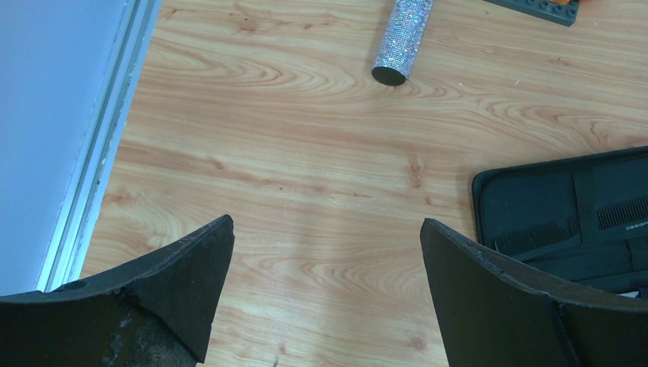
1. What advance is still needed to bring the fingertips level with the grey cylinder?
9 inches.
2. What left-right shift would put the TCP in line with the grey cylinder?
Right: 3 inches.
